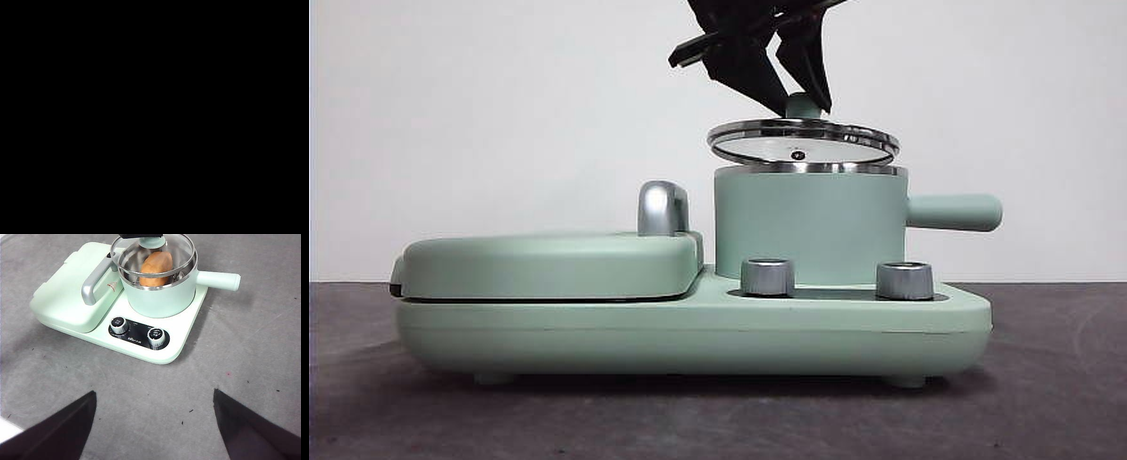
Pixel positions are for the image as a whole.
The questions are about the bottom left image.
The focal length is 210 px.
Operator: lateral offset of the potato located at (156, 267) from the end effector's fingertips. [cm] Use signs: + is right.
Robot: 0.4
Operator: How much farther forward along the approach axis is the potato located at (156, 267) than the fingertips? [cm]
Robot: 33.6
